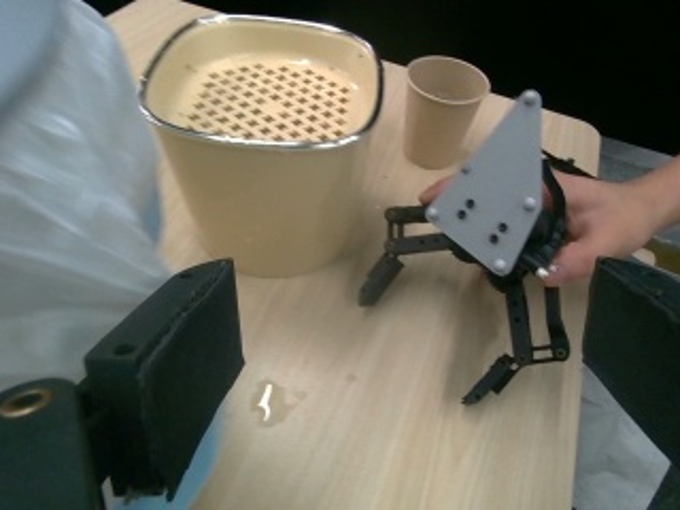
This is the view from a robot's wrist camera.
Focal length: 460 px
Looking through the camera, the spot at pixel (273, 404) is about 29.2 cm away.
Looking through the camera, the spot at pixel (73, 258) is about 7.4 cm away.
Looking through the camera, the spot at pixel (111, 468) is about 6.7 cm away.
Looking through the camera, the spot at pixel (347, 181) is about 29.8 cm away.
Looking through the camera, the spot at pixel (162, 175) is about 41.1 cm away.
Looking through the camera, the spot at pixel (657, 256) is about 95.8 cm away.
